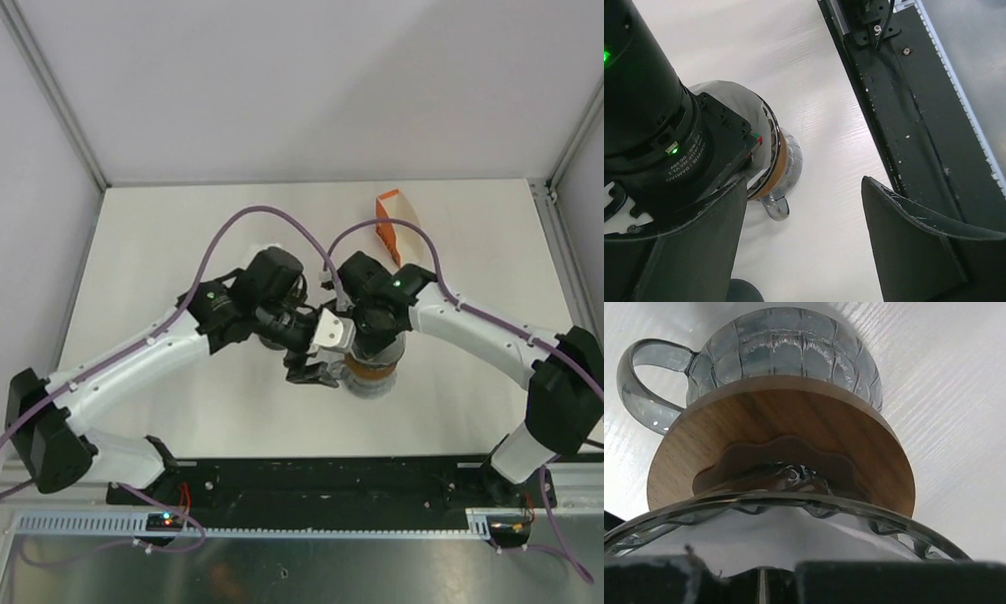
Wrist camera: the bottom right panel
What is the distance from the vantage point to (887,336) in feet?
0.731

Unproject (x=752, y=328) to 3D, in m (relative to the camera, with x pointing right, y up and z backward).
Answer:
(-0.027, 0.062, -0.190)

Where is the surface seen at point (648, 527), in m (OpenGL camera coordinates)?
(-0.041, -0.019, -0.097)

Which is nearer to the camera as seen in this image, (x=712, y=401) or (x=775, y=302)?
(x=712, y=401)

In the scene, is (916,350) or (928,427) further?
(928,427)

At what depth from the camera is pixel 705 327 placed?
21.4 cm

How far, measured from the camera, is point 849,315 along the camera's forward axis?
0.215 metres

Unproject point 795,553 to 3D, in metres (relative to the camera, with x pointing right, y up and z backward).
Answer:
(-0.002, -0.021, -0.081)

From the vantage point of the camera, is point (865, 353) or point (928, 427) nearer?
point (865, 353)

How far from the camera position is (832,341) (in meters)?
0.192

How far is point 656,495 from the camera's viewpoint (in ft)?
0.482

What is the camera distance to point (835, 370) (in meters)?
0.178

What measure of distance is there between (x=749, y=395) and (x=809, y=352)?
0.064 metres

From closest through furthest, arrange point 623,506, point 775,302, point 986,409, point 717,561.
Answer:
1. point 717,561
2. point 775,302
3. point 986,409
4. point 623,506

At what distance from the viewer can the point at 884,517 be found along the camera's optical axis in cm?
9.0

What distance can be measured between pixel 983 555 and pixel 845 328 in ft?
0.721

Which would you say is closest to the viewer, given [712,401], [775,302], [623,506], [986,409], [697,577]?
[697,577]

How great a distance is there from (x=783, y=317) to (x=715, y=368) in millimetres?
44

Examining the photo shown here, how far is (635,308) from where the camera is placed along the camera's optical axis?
20.6 cm

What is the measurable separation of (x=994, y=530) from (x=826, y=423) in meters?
0.234

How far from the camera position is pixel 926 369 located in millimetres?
235

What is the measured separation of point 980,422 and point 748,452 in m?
0.181

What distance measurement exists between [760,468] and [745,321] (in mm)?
99
